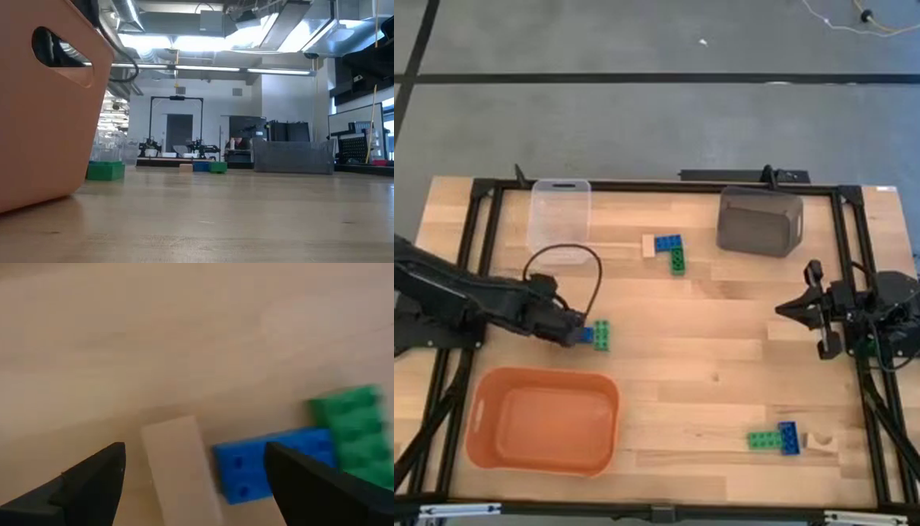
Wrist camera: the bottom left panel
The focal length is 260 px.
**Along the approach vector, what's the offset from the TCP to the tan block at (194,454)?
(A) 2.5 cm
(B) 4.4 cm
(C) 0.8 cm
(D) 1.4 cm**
(A) 2.5 cm

